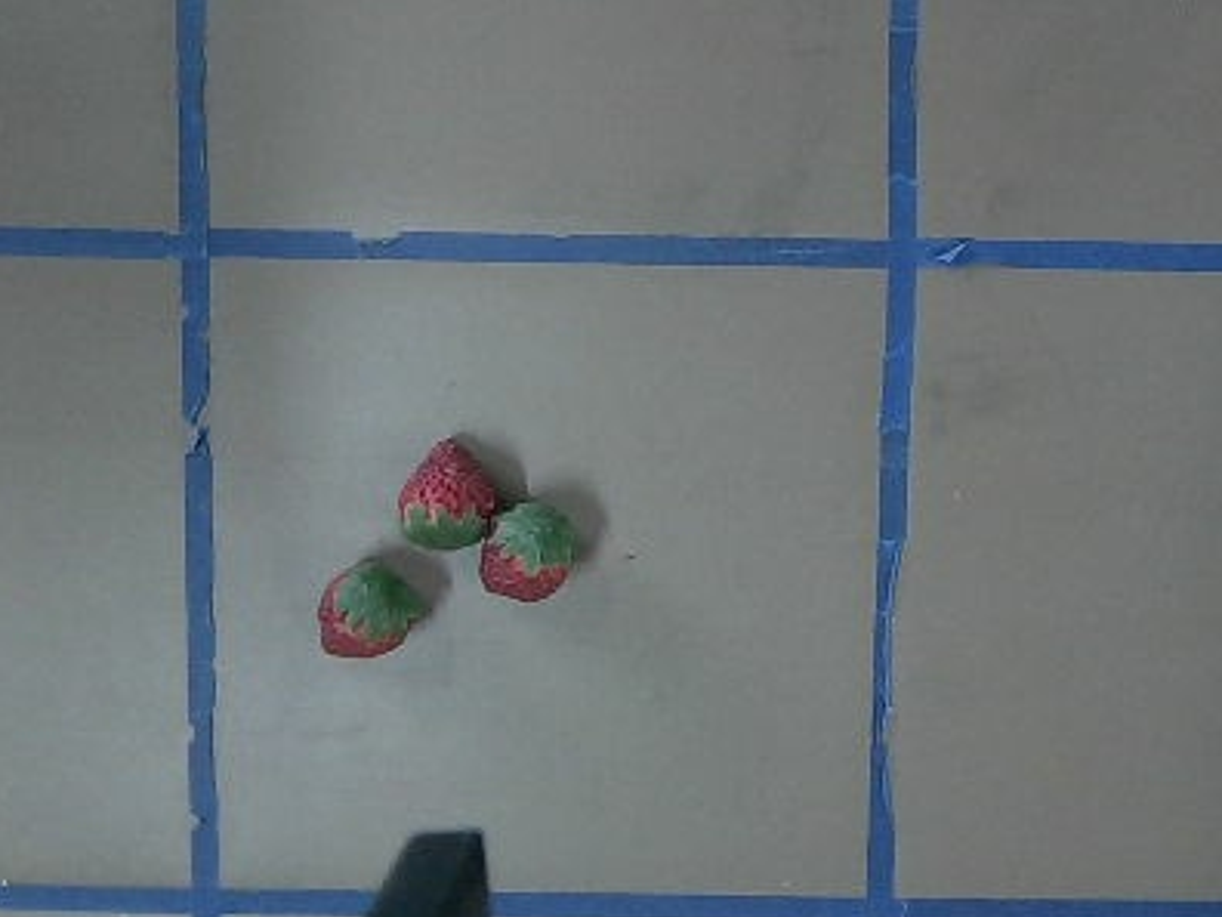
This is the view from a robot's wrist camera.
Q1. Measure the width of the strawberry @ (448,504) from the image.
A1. Looks like 3.1 cm.

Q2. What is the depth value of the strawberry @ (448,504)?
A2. Close to 47.4 cm.

